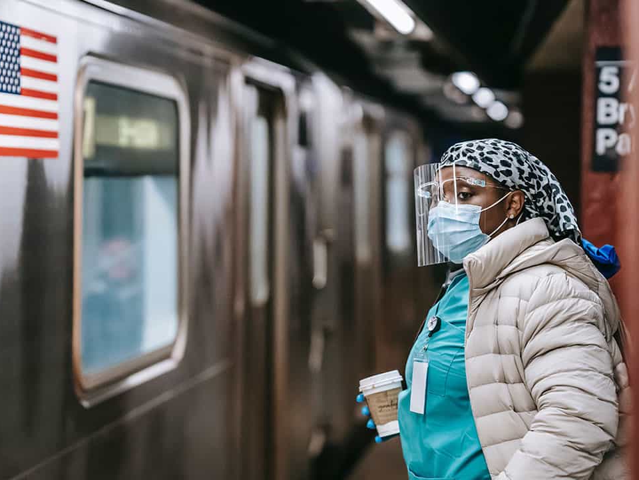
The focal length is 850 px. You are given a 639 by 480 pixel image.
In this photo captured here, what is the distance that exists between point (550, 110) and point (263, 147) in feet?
10.1

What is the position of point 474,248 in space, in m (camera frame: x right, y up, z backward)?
(0.33, -0.02, -1.80)

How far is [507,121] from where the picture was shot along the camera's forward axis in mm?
11999

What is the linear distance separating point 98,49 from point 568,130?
4533 mm

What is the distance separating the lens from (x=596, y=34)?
3018mm

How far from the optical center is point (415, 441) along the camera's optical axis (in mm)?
1802

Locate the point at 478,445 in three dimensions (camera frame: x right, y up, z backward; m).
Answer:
(0.31, -0.41, -1.68)

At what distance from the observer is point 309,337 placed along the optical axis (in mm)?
4447

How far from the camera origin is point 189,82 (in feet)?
9.65

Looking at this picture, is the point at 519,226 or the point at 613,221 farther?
the point at 613,221

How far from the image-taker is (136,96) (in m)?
2.64

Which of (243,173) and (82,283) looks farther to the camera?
(243,173)

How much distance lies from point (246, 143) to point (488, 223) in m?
1.86

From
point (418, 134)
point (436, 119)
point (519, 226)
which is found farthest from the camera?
point (436, 119)

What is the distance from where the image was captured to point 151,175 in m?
2.78

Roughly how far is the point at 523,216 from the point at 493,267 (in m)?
0.18

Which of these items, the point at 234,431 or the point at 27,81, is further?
the point at 234,431

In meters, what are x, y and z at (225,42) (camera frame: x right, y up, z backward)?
(-0.35, 0.74, -3.22)

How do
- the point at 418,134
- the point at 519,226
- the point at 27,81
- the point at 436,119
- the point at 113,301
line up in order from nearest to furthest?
the point at 519,226, the point at 27,81, the point at 113,301, the point at 418,134, the point at 436,119

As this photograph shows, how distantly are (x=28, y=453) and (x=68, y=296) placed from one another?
41cm

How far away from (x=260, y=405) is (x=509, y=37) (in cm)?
304

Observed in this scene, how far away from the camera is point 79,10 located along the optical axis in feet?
7.52

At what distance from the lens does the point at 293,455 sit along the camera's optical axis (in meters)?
4.14
